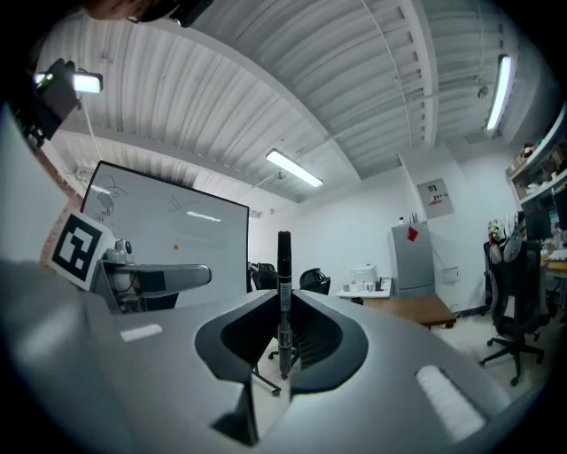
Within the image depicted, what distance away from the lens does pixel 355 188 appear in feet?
7.97

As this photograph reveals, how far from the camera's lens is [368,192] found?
2234mm

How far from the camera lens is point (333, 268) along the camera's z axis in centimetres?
251.9

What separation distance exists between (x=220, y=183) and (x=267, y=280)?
221.5 centimetres

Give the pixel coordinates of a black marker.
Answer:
(283, 265)

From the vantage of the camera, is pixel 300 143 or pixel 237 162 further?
pixel 237 162

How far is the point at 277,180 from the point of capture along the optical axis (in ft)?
8.94

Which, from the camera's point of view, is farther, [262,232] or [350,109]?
[262,232]

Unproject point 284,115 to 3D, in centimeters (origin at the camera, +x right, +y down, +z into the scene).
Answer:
(-1.5, -131.4, 134.2)

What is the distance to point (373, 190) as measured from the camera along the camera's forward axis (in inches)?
85.59

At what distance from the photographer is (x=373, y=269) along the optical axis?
145.0cm

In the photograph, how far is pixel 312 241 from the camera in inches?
117.24

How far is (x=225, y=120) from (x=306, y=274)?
78.03 inches

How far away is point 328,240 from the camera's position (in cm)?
269.7

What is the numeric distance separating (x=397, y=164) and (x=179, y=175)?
420.7cm

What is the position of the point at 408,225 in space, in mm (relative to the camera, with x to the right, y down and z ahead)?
(1544, 6, 1334)

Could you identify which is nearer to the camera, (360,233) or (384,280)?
(384,280)

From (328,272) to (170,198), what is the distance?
2730mm
